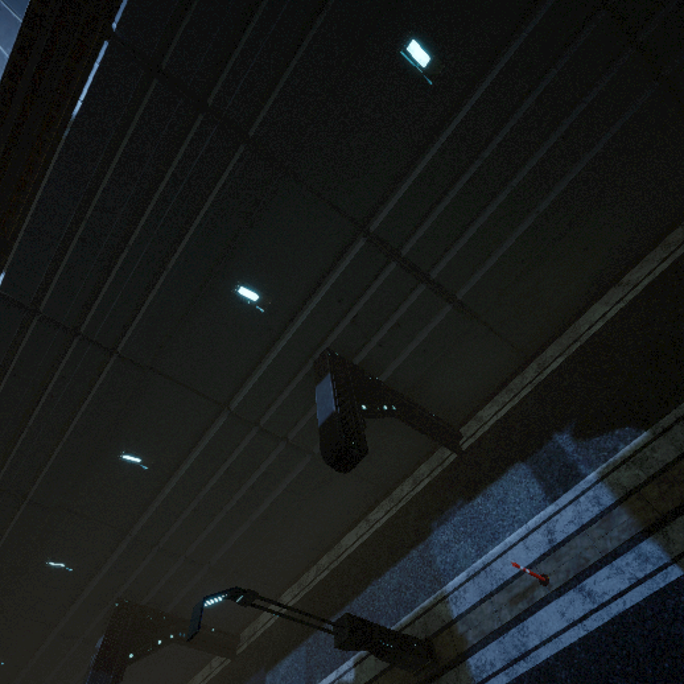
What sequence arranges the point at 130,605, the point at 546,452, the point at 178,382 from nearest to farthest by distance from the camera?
the point at 546,452 → the point at 178,382 → the point at 130,605

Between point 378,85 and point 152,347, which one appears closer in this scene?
point 378,85

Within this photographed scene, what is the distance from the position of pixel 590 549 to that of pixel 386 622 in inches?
225

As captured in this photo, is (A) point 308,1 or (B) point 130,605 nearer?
(A) point 308,1

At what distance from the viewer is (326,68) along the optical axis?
314 inches

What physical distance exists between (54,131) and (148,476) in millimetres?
9182

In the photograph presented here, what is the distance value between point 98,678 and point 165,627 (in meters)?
2.47

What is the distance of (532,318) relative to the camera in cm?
1125

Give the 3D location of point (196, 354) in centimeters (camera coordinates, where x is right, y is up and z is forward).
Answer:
(-375, -32, 1071)

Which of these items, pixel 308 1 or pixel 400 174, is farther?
pixel 400 174

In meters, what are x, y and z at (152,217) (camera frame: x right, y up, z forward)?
(-4.04, 2.65, 8.87)

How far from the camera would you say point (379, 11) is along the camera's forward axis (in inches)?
304

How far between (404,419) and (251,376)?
422 cm

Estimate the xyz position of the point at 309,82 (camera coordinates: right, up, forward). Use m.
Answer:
(-0.63, 4.94, 8.06)

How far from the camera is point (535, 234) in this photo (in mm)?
9952

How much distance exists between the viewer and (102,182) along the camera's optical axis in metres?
8.53

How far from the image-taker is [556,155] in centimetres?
917

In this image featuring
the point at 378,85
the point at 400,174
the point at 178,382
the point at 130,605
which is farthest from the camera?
the point at 130,605

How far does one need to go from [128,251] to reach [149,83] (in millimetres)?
3324

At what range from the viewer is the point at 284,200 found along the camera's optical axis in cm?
920

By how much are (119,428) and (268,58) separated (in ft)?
32.0

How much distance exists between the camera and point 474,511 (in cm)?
1064

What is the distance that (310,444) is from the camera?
40.0ft
